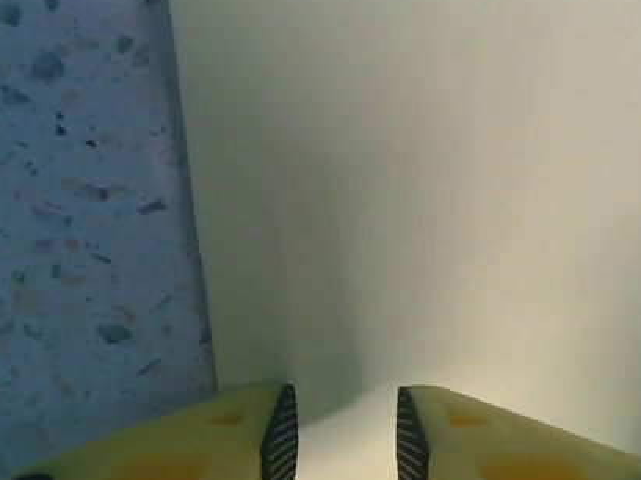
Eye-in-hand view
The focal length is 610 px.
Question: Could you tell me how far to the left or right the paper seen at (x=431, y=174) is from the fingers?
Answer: 13 millimeters to the right

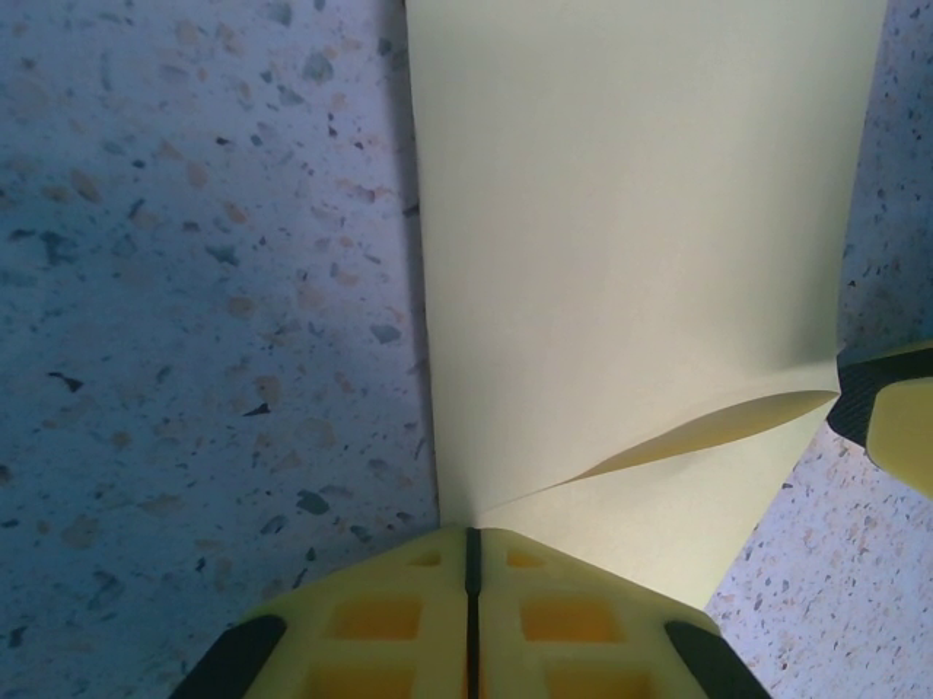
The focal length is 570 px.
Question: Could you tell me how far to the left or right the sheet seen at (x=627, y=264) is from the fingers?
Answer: 26 millimeters to the right

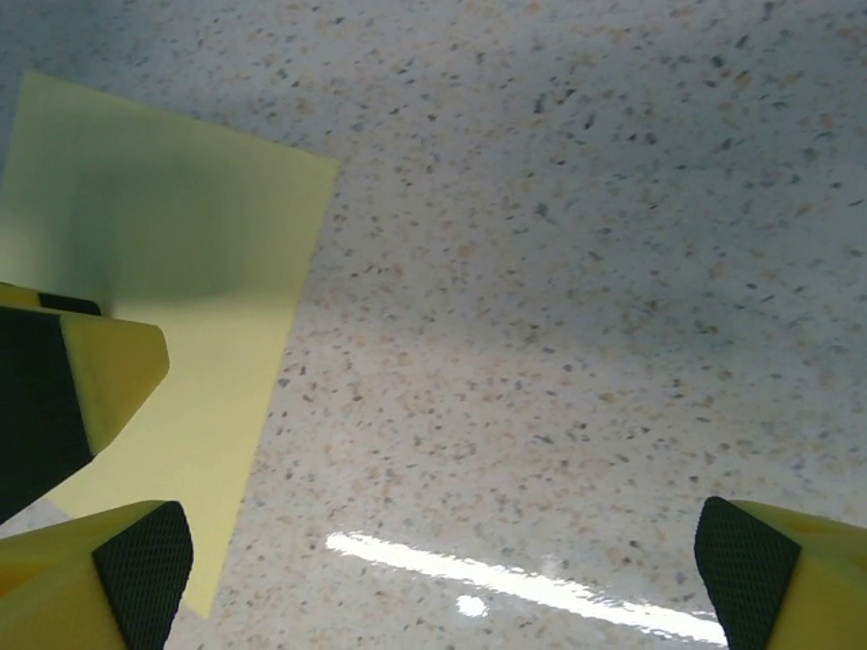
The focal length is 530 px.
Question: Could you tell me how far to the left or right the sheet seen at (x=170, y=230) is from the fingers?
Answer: 112 millimeters to the left

